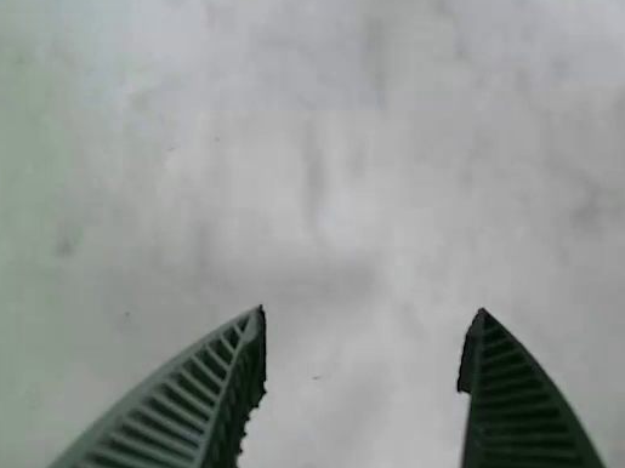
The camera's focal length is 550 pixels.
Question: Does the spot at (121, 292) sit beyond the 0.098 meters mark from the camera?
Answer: Yes.

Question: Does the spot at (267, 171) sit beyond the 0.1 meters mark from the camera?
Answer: Yes.

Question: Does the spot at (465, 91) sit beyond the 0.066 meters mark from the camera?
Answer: Yes.

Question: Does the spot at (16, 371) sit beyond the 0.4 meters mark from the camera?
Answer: No.

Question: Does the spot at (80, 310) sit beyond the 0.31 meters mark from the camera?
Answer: No.

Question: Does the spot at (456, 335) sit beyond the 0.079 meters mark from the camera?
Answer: Yes.

